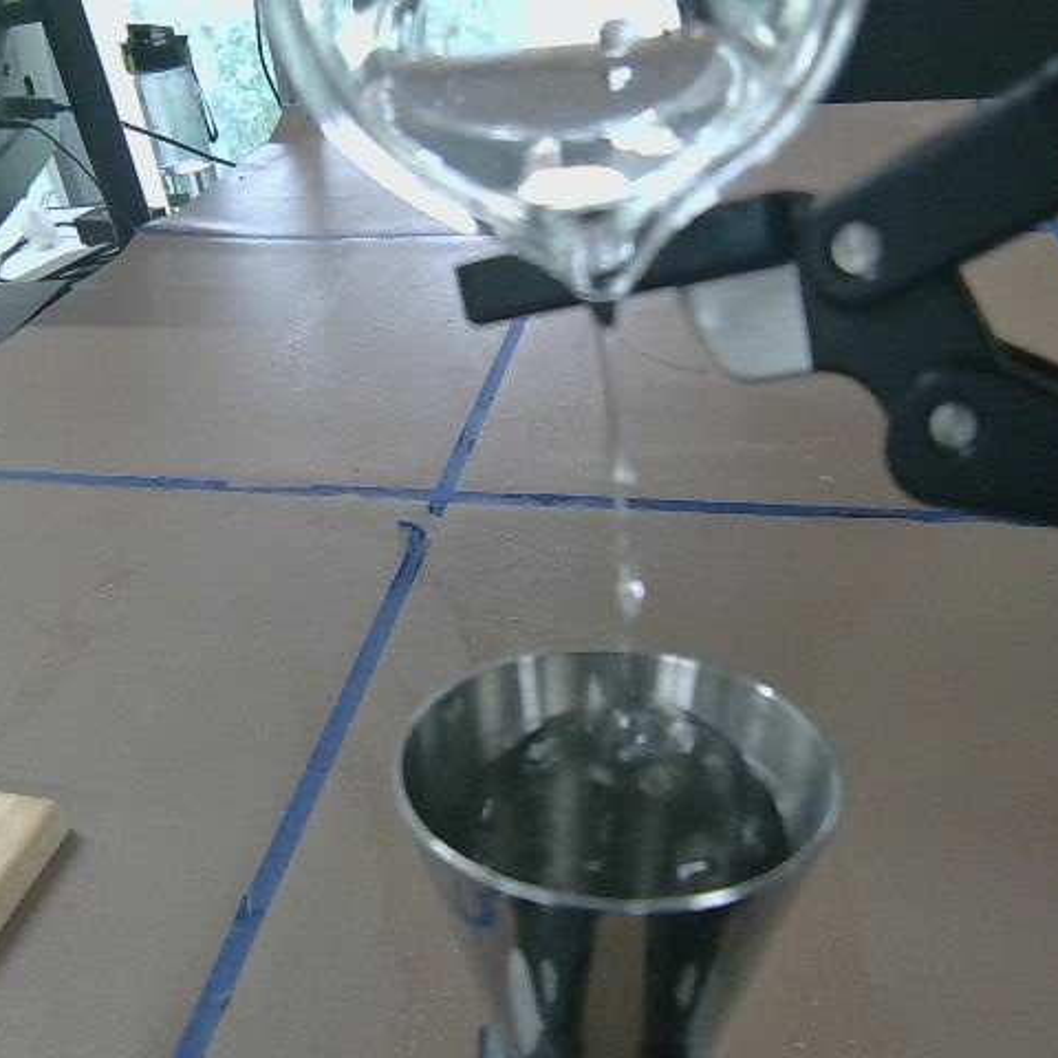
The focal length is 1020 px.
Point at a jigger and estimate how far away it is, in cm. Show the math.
Pixel: (589, 975)
Edges: (424, 855), (814, 855)
Apparent size = 814 − 424 = 390 px
Actual size ≈ 3.7 cm
Distance = focal length × actual size ÷ apparent size = 1020 × 3.7 ÷ 390 = 9.7 cm
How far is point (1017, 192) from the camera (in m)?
0.090
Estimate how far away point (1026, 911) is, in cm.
33.8
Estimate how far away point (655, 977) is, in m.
0.097
